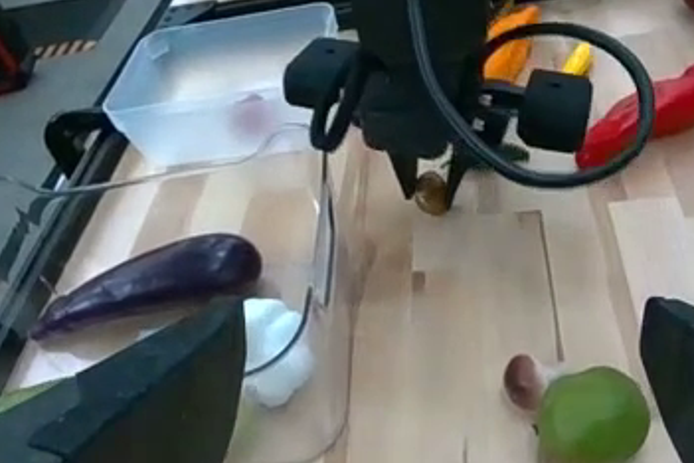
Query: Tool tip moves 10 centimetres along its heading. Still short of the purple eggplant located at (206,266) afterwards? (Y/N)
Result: Y
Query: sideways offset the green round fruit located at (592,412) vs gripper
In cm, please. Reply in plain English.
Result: The off-center distance of the green round fruit located at (592,412) from the gripper centerline is 8.2 centimetres to the right.
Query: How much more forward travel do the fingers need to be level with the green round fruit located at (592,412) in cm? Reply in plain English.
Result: Along where the gripper points, the separation between its tips and the green round fruit located at (592,412) is 14.6 centimetres.
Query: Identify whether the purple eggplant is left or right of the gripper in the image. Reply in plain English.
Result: The purple eggplant is positioned to the gripper's left.
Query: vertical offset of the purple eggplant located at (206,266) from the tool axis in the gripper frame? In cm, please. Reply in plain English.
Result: The TCP, moving up or down in the gripper's own frame to center on the purple eggplant located at (206,266), needs to go 11.7 centimetres down.
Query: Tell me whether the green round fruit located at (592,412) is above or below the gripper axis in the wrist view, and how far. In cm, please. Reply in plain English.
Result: Relative to where the jaws point in the wrist view, the green round fruit located at (592,412) is 13.0 centimetres down.
